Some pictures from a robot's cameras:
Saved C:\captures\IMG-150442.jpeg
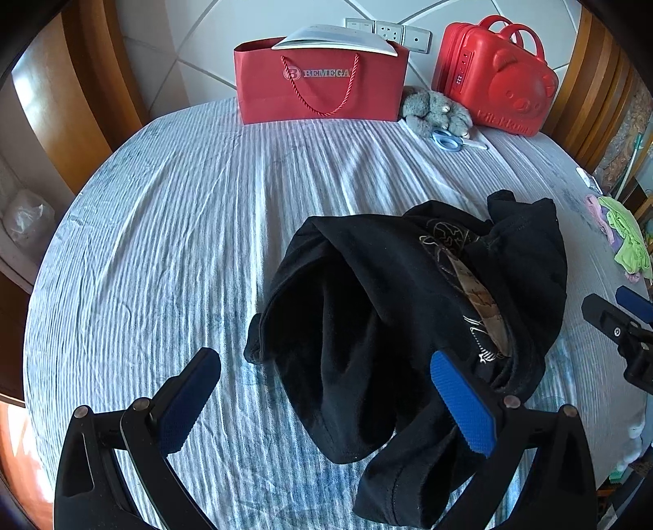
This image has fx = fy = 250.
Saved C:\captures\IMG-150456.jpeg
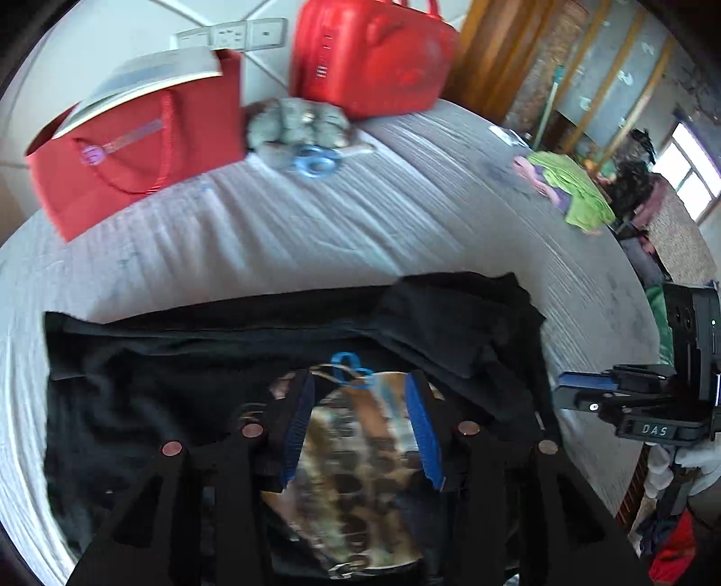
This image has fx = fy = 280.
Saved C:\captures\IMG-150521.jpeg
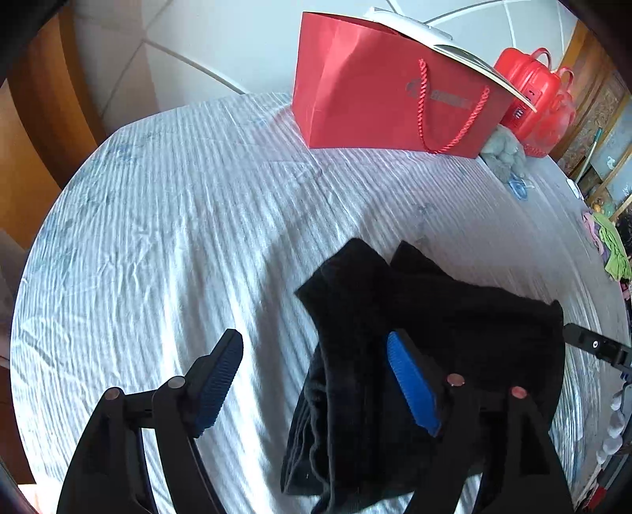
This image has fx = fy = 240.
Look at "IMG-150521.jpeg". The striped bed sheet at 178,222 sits 19 centimeters from the camera.
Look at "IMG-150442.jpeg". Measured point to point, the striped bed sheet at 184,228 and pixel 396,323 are 26 centimeters apart.
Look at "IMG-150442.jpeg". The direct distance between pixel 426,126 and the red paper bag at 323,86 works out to 19 centimeters.
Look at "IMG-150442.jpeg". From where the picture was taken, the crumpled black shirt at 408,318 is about 17 centimeters away.
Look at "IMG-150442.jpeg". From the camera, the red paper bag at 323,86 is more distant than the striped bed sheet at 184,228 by 5 centimeters.
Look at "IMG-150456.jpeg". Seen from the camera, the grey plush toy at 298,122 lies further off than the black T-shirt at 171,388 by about 14 centimeters.
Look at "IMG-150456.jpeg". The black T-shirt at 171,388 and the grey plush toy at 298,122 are 34 centimeters apart.
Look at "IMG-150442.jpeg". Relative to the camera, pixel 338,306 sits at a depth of 18 centimeters.
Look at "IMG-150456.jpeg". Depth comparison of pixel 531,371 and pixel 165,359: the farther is pixel 531,371.
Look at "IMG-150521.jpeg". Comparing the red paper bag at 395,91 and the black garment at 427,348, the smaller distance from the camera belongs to the black garment.
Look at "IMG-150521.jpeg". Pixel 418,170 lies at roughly 26 centimeters from the camera.
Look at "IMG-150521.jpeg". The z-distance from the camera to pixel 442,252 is 21 centimeters.
